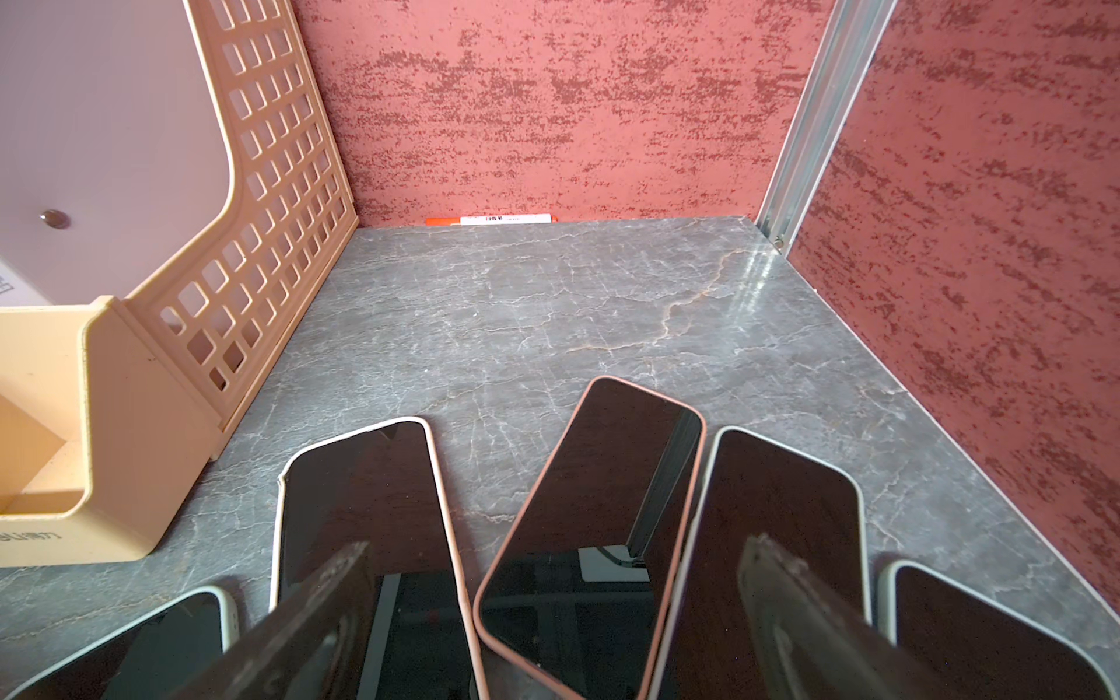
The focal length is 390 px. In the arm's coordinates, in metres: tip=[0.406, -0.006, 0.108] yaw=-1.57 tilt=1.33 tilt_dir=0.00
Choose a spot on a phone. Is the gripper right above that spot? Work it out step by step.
Phone: at (161, 650)
Spot straight below the gripper: (557, 666)
Error right in the image ≈ -0.154 m
Error up in the image ≈ 0.003 m
Image right, in the arm's axes = (cos(yaw), sin(yaw)) = (cos(-1.57), sin(-1.57)) = (0.001, -1.000)
Image up, in the arm's axes = (-sin(yaw), cos(yaw)) = (1.000, 0.001)
Move = error right * image right + error up * image up = -0.154 * (0.001, -1.000) + 0.003 * (1.000, 0.001) = (0.003, 0.154) m
Target = tip + move = (0.406, -0.006) + (0.003, 0.154) = (0.409, 0.148) m
Length of the move = sqrt(0.003^2 + 0.154^2) = 0.154 m
Lined up (within 0.02 m)? 0.154 >= 0.02, so no
